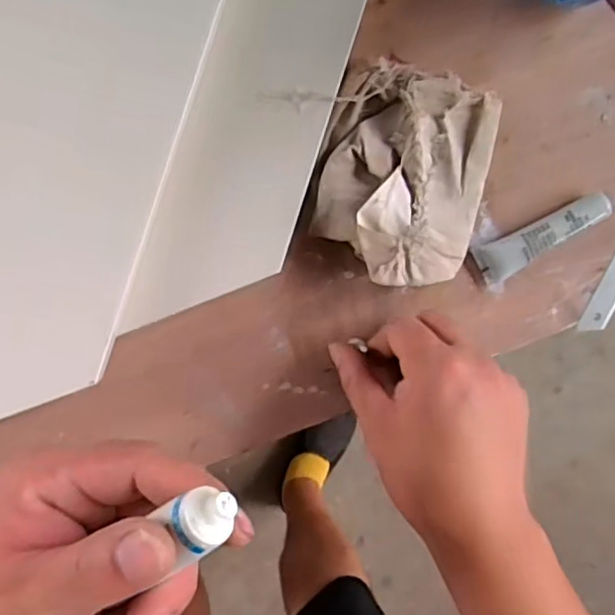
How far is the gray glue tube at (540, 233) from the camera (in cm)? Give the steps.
Opposite edges: (478, 269), (612, 208)
Actual size ≈ 9.4 cm
Apparent size = √((612 - 478)² + (269 - 208)²) = 147 px
Focal length ≈ 640 px
Depth = focal length × actual size / apparent size = 640 × 9.4 / 147 = 40.9 cm
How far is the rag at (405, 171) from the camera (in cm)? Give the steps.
Opposite edges: (428, 73), (374, 283)
Actual size ≈ 12.8 cm
Apparent size = √((428 - 374)² + (283 - 73)²) = 217 px
Depth = focal length × actual size / apparent size = 640 × 12.8 / 217 = 37.8 cm
